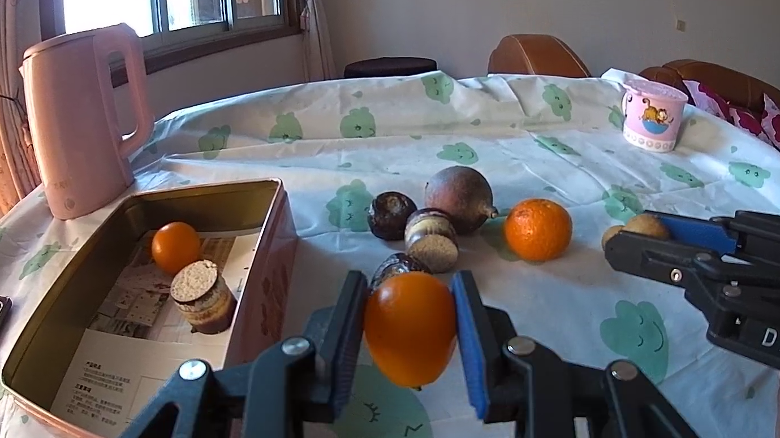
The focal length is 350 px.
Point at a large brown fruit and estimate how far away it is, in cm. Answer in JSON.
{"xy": [457, 190], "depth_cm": 22.7}
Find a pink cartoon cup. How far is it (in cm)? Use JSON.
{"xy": [652, 106], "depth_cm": 36.6}
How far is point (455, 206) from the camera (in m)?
0.23
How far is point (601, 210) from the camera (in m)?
0.27
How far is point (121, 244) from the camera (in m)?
0.20
